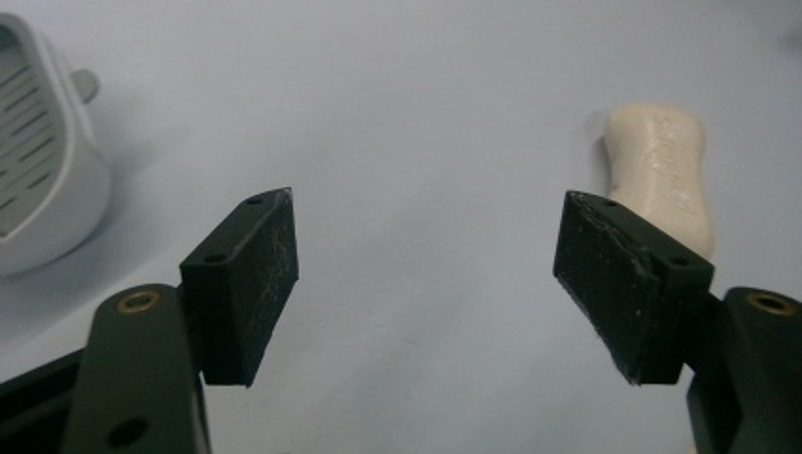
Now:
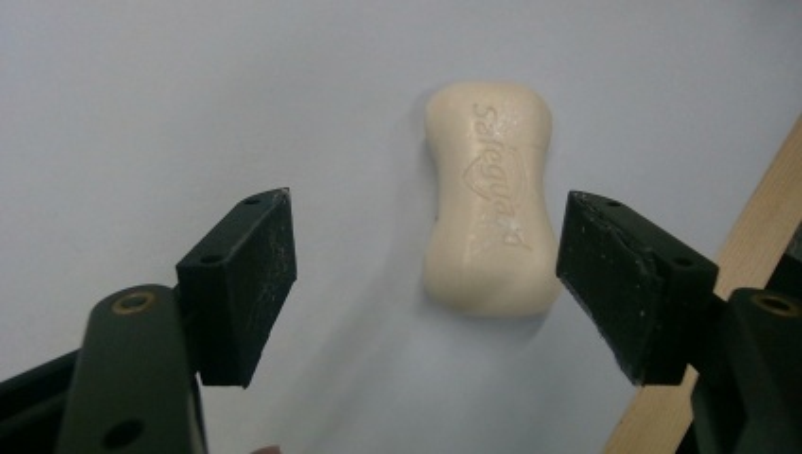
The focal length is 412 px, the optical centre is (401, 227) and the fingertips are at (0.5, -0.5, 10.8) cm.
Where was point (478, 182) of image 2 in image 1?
[656, 164]
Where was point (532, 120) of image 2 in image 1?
[697, 132]
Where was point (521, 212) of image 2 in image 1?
[689, 189]
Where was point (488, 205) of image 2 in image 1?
[665, 180]
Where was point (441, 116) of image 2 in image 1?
[625, 119]
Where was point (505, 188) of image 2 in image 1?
[677, 171]
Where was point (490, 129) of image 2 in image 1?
[666, 132]
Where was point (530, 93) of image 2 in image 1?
[693, 116]
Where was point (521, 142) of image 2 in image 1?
[689, 145]
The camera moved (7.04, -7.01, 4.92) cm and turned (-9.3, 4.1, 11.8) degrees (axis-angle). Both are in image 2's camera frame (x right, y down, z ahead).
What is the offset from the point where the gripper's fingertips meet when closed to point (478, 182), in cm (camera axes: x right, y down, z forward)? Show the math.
Same point in image 1: (656, 164)
Lens distortion: small
Corrected for the turn = (656, 164) rotated by (9.3, -4.1, -11.8) degrees = (603, 48)
Parallax in y = 48 - 182 = -134 px
Pixels from centre = 48 - 227 = -179 px
Depth = (focal length * move down - pixels from centre * move ahead) / parallax = (412 * (-7.01) - (-179) * 4.92) / (-134) = (-2888.12 - (-880.68)) / (-134) = -2007.44 / (-134) = 15.0 cm
Right of the camera = (x - centre x) * depth / focal length = (478 - 401) * 15.0 / 412 = 2.8 cm
Down from the camera = (y - centre y) * depth / focal length = (182 - 227) * 15.0 / 412 = -1.6 cm
Offset = (right, down, depth) - fingertips = (2.8, -1.6, 15.0) - (0.5, -0.5, 10.8) = (2.3, -1.1, 4.2) cm
Between the fingers? no
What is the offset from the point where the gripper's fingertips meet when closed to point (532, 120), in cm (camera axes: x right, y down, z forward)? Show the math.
Same point in image 1: (697, 132)
Lens distortion: small
Corrected for the turn = (697, 132) rotated by (9.3, -4.1, -11.8) degrees = (639, 7)
Parallax in y = 7 - 120 = -113 px
Pixels from centre = 7 - 227 = -220 px
Depth = (focal length * move down - pixels from centre * move ahead) / parallax = (412 * (-7.01) - (-220) * 4.92) / (-113) = (-2888.12 - (-1082.4)) / (-113) = -1805.72 / (-113) = 16.0 cm
Right of the camera = (x - centre x) * depth / focal length = (532 - 401) * 16.0 / 412 = 5.1 cm
Down from the camera = (y - centre y) * depth / focal length = (120 - 227) * 16.0 / 412 = -4.2 cm
Offset = (right, down, depth) - fingertips = (5.1, -4.2, 16.0) - (0.5, -0.5, 10.8) = (4.6, -3.7, 5.2) cm
Between the fingers? no
